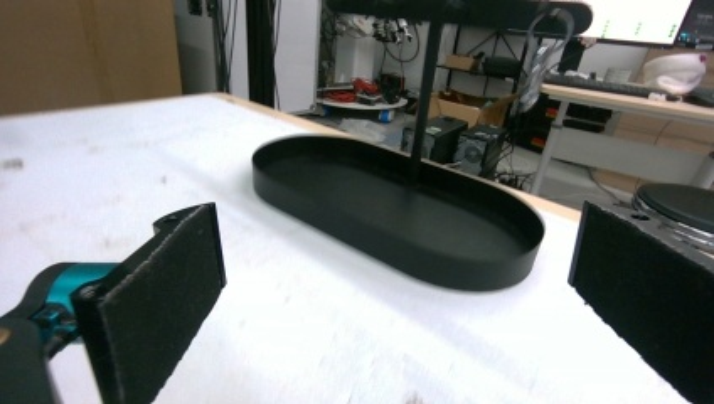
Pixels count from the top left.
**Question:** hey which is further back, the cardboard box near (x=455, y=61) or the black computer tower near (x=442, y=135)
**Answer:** cardboard box

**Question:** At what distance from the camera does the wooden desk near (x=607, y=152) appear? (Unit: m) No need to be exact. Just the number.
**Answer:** 1.54

